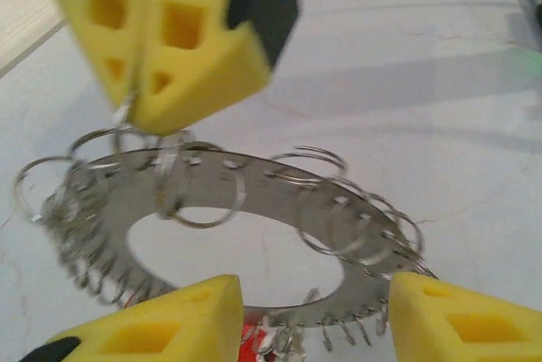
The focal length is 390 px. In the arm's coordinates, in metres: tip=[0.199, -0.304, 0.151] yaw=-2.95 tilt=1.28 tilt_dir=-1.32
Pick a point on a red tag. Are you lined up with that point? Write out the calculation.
Red tag: pixel (247, 360)
Spot straight below the gripper: below the image
Error right in the image ≈ -0.064 m
Error up in the image ≈ 0.033 m
Image right, in the arm's axes = (cos(yaw), sin(yaw)) = (cos(-2.95), sin(-2.95)) = (-0.982, -0.190)
Image up, in the arm's axes = (-sin(yaw), cos(yaw)) = (0.190, -0.982)
Move = error right * image right + error up * image up = -0.064 * (-0.982, -0.190) + 0.033 * (0.190, -0.982) = (0.069, -0.020) m
Target = tip + move = (0.199, -0.304) + (0.069, -0.020) = (0.268, -0.324) m
Distance to move = sqrt(0.069^2 + (-0.020)^2) = 0.072 m
Lined up (within 0.02 m)? 0.072 >= 0.02, so no
